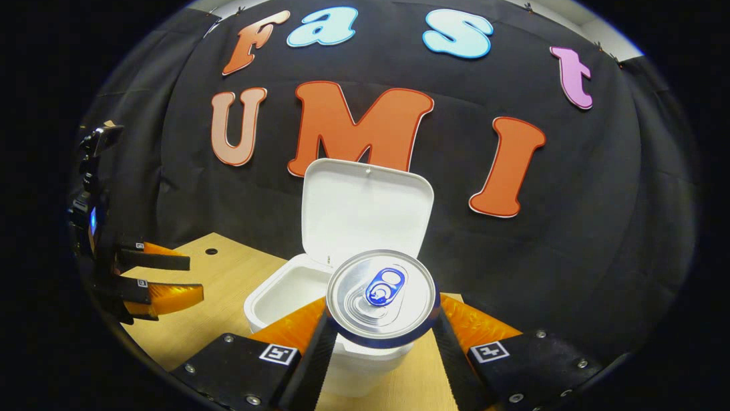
Question: Does the pop can @ x=381, y=297 fall at a range of less than 10 inches from the camera?
(A) No
(B) Yes
Answer: B

Question: Give the depth of the point at x=381, y=310 relative to the camera.
(A) 1.4 inches
(B) 2.5 inches
(C) 4.4 inches
Answer: C

Question: What's the distance from my viewpoint to the point at x=507, y=181?
(A) 17.5 inches
(B) 35.7 inches
Answer: A

Question: What's the 3D distance the point at x=507, y=181 to the pop can @ x=381, y=297?
(A) 19.5 inches
(B) 31.7 inches
(C) 51.5 inches
(D) 83.7 inches
Answer: A

Question: Looking at this photo, what's the depth of the point at x=413, y=45?
(A) 46.9 inches
(B) 25.8 inches
(C) 85.4 inches
(D) 14.2 inches
Answer: D

Question: Tell me how far into the scene the point at x=483, y=146 sits, measured from the camera.
(A) 16.8 inches
(B) 27.4 inches
Answer: A

Question: Can you tell how far the point at x=483, y=187 is from the camera?
(A) 18.6 inches
(B) 9.7 inches
Answer: A

Question: Estimate the distance that separates the point at x=381, y=310 and the point at x=483, y=187.
(A) 18.7 inches
(B) 26.4 inches
Answer: A

